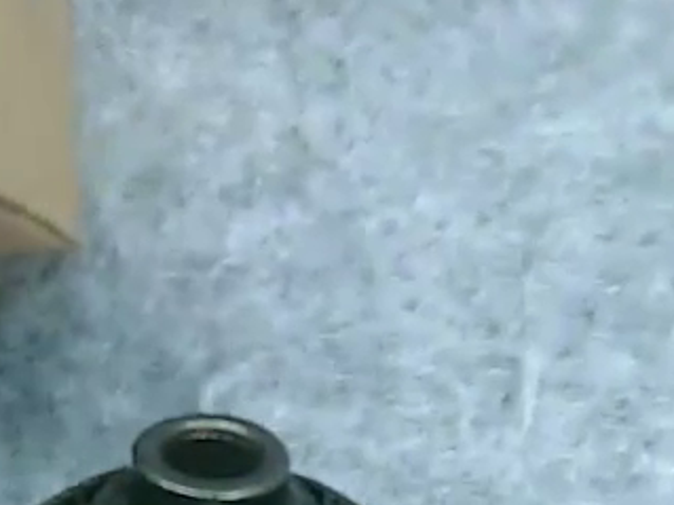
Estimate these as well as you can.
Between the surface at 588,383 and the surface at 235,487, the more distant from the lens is the surface at 588,383.
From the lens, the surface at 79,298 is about 169 millimeters away.
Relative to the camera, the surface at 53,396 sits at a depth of 166 millimeters.
